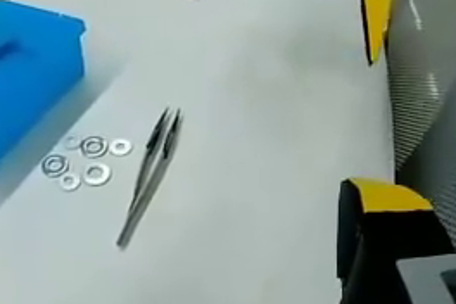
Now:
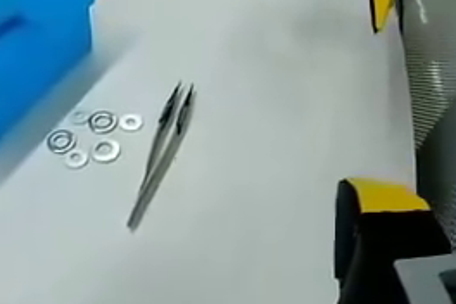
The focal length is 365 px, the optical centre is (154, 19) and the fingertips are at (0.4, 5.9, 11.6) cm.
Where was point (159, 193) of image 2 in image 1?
[147, 214]
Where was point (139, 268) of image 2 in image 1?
[132, 285]
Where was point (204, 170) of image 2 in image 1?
[194, 193]
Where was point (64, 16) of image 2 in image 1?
[57, 44]
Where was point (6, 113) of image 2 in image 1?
[2, 138]
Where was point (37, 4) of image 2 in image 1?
[30, 32]
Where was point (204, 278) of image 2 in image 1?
[190, 293]
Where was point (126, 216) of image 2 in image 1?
[116, 236]
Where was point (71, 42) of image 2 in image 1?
[64, 68]
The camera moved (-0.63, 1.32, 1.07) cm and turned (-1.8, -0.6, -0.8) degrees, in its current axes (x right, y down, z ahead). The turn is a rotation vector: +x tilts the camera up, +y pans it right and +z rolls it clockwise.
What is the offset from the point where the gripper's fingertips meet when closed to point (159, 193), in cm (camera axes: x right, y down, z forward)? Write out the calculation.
In image 1: (147, 214)
Lens distortion: large, but it mostly cancels out here
Without the rotation = (147, 214) rotated by (1.8, 0.6, 0.8) degrees = (148, 199)
Parallax in x = 148 − 159 = -11 px
Pixels from centre = 148 − 154 = -6 px
Depth = (focal length × move right − pixels from centre × move ahead) / parallax = (365 × (-0.63) − (-6) × 1.07) / (-11) = (-229.95 − (-6.42)) / (-11) = -223.53 / (-11) = 20.3 cm
Right of the camera ≈ 0.3 cm
Down from the camera ≈ 10.5 cm
Offset = (right, down, depth) − fingertips = (0.3, 10.5, 20.3) − (0.4, 5.9, 11.6) = (-0.1, 4.6, 8.7) cm
Between the fingers? no
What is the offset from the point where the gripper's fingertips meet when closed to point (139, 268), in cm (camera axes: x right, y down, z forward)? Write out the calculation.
In image 1: (132, 285)
Lens distortion: too large to triangulate
Estimated depth ≈ 15.4 cm
Right of the camera ≈ -0.8 cm
Down from the camera ≈ 12.6 cm
Offset = (right, down, depth) − fingertips = (-0.8, 12.6, 15.4) − (0.4, 5.9, 11.6) = (-1.2, 6.7, 3.8) cm
Between the fingers? no
